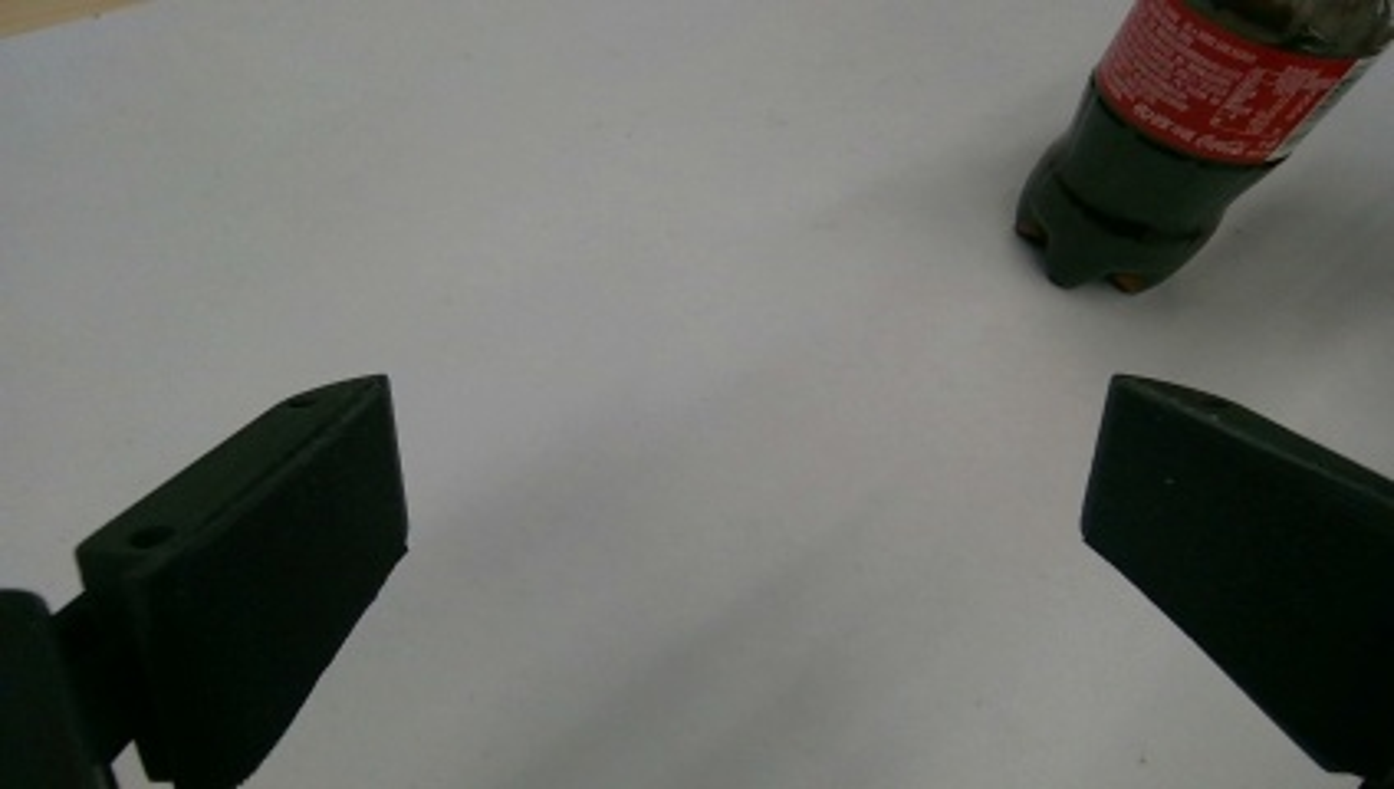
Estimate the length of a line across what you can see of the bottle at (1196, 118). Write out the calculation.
Real size: about 6.2 cm
Edges: (1114, 43), (1262, 178)
Size in pixels = sqrt((1262 - 1114)^2 + (178 - 43)^2) = 200 px
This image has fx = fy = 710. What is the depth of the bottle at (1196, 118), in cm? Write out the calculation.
Depth = focal length * real size / size in pixels = 710 * 6.2 / 200 = 22.0 cm
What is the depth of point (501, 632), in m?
0.181
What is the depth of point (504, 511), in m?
0.198
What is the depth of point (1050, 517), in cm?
21.1
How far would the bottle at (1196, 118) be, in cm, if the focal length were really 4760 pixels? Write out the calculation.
Depth = focal length * real size / size in pixels = 4760 * 6.2 / 200 = 147.6 cm
